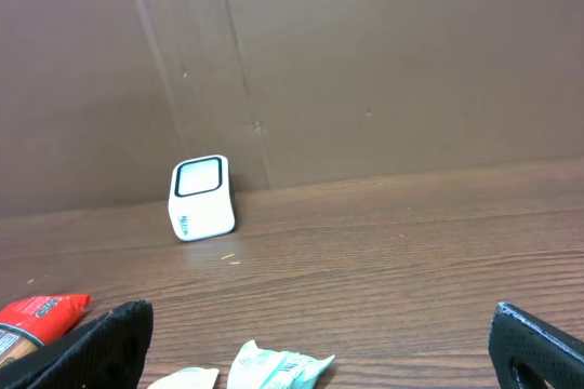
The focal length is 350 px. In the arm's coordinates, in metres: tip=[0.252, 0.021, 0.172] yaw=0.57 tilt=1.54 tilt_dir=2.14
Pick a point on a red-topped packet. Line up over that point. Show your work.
Red-topped packet: pixel (36, 319)
Spot straight below the gripper: below the image
Gap right in the image ≈ -0.319 m
Gap up in the image ≈ 0.192 m
Image right, in the arm's axes = (cos(yaw), sin(yaw)) = (cos(0.57), sin(0.57)) = (0.842, 0.540)
Image up, in the arm's axes = (-sin(yaw), cos(yaw)) = (-0.540, 0.842)
Move = gap right × image right + gap up × image up = -0.319 × (0.842, 0.540) + 0.192 × (-0.540, 0.842) = (-0.372, -0.011) m
Target = tip + move = (0.252, 0.021) + (-0.372, -0.011) = (-0.120, 0.010) m
Distance to move = √((-0.372)² + (-0.011)²) = 0.372 m
Lined up before moving (within 0.02 m)? 0.372 ≥ 0.02, so no
